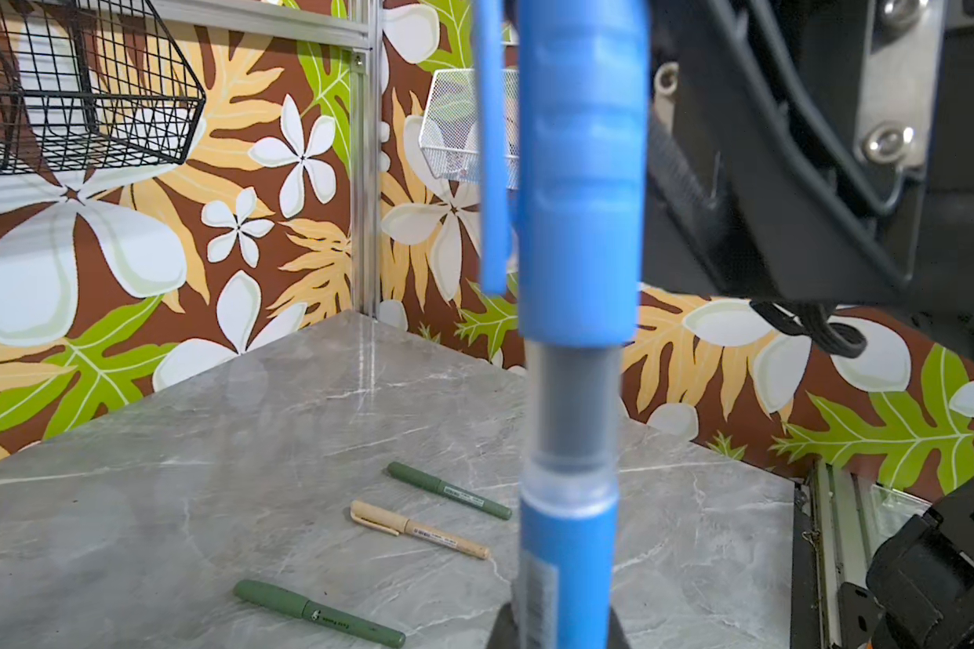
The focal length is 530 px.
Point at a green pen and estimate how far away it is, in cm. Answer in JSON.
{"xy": [260, 592], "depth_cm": 40.6}
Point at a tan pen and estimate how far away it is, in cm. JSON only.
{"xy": [376, 517], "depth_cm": 49.0}
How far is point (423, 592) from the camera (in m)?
0.440
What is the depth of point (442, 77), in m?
0.615
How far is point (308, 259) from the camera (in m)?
0.779
